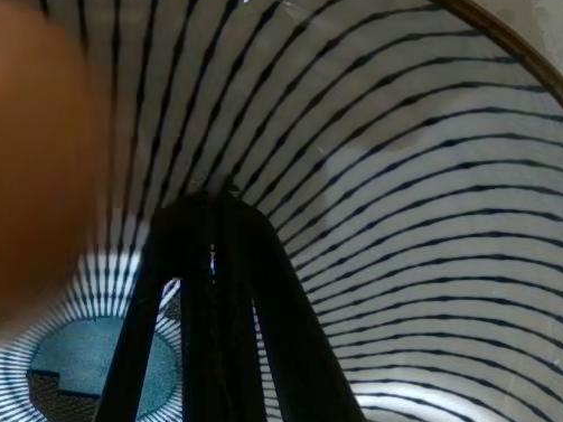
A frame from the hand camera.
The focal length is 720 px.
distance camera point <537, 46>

about 5.2 in

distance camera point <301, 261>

about 5.5 in

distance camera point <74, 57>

about 4.4 in

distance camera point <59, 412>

about 5.9 in

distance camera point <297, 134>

about 5.0 in

